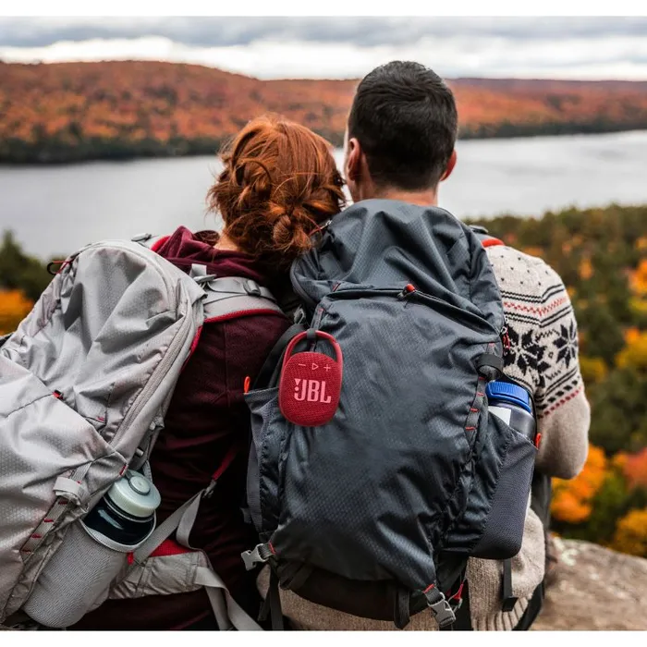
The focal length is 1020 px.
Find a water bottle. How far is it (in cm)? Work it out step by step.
Location: (95, 554)
Edges: (40, 622), (149, 482)
Apparent size = √((149 - 40)² + (622 - 482)²) = 177 px
Actual size ≈ 24.9 cm
Distance = focal length · actual size / apparent size = 1020 · 24.9 / 177 = 143.5 cm
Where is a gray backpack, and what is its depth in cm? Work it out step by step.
Location: (387, 421)
Edges: (369, 617), (402, 203)
Apparent size = √((402 - 369)² + (617 - 203)²) = 415 px
Actual size ≈ 56.5 cm
Distance = focal length · actual size / apparent size = 1020 · 56.5 / 415 = 138.9 cm
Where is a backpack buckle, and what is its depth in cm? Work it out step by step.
Location: (440, 607)
Edges: (429, 589), (450, 624)
Apparent size = √((450 - 429)² + (624 - 589)²) = 41 px
Actual size ≈ 5.6 cm
Distance = focal length · actual size / apparent size = 1020 · 5.6 / 41 = 139.3 cm
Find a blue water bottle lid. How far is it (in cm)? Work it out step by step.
Location: (509, 395)
Edges: (486, 386), (531, 406)
Apparent size = √((531 - 486)² + (406 - 386)²) = 49 px
Actual size ≈ 7.1 cm
Distance = focal length · actual size / apparent size = 1020 · 7.1 / 49 = 147.8 cm
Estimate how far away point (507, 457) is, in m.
1.419
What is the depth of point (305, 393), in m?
1.376
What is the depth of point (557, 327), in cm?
159.8
